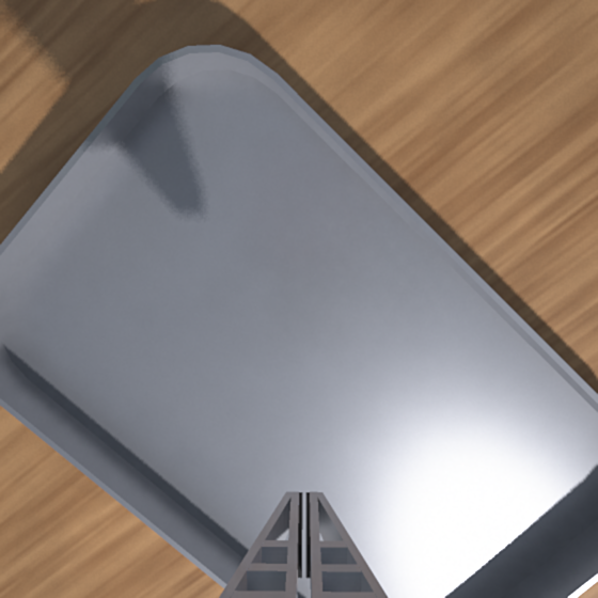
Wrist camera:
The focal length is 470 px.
Question: Where along the depth axis is the point at (x=233, y=441), counting from the camera (inches)? Leave out the unit.
Answer: 9.4

Question: If you measured straight from the tray seen at (x=288, y=348) to the point at (x=386, y=25) with a ruler, what would you get (inches)? Leave out the unit.
Answer: 6.0

Question: Say the depth of the tray seen at (x=288, y=348). In inches, please. Leave out the unit.
Answer: 9.0

Question: What distance is the point at (x=588, y=314) from the camera at (inches)? Leave out the unit.
Answer: 8.9

Question: How far does the point at (x=26, y=415) lie from the point of view of this shot (inches)? Leave out the unit.
Answer: 8.5

Question: distance camera the point at (x=429, y=217)
In inches, please. Leave out the unit.
Answer: 8.6

Question: Find the depth of the point at (x=258, y=310). In inches, please. Leave out the unit.
Answer: 8.9

